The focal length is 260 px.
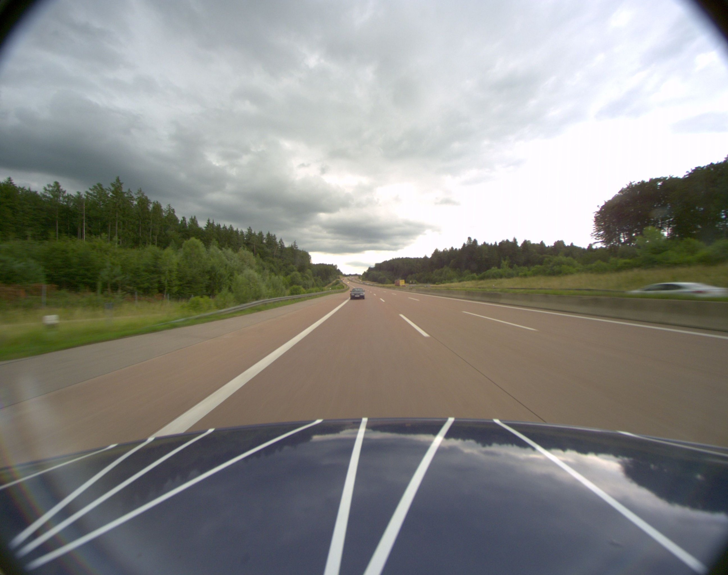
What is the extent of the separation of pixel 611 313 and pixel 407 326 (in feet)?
27.5

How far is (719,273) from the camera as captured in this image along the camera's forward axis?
25362mm

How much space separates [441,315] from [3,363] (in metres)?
14.9

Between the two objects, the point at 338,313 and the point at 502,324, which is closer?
the point at 502,324

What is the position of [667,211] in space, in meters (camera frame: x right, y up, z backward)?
(83.42, 21.76, -70.51)

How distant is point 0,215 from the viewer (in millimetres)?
75971

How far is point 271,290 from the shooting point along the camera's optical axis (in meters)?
28.9

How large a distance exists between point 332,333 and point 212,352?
12.2 feet

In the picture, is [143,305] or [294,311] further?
[143,305]

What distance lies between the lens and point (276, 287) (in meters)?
36.4

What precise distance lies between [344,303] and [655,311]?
64.5ft

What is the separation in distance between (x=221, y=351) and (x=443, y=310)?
502 inches

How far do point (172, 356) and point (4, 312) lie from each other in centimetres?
2423

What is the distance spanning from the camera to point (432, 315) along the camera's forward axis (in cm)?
1367

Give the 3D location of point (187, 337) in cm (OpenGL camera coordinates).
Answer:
(-651, -173, -935)

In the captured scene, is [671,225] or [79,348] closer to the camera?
[79,348]

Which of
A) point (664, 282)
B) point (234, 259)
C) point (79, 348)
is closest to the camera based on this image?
point (79, 348)

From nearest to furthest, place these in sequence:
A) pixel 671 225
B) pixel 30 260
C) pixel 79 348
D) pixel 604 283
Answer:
pixel 79 348 → pixel 30 260 → pixel 604 283 → pixel 671 225

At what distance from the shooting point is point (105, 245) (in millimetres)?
44210

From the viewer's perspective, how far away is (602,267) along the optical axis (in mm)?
41053

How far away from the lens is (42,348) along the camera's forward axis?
7.31 meters

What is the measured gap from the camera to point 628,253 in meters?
67.1

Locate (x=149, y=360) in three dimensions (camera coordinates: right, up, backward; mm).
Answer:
(-5360, -1735, -6351)
